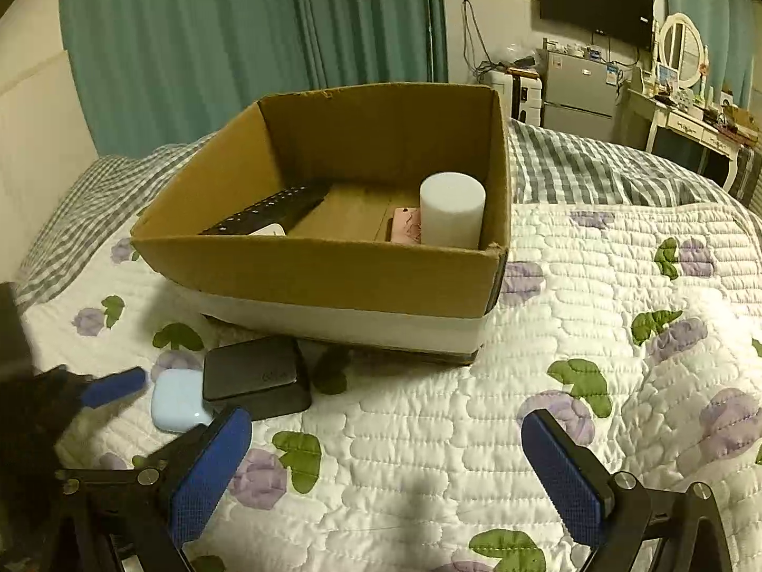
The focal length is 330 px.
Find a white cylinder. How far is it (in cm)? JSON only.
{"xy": [452, 208], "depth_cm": 13.9}
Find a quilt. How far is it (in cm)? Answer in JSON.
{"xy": [599, 382], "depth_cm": 16.4}
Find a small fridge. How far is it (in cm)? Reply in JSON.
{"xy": [578, 92], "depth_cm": 112.3}
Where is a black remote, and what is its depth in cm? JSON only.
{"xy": [272, 211], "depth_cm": 23.9}
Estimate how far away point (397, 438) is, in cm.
17.2
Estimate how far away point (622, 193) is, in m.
0.244
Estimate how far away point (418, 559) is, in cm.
12.6
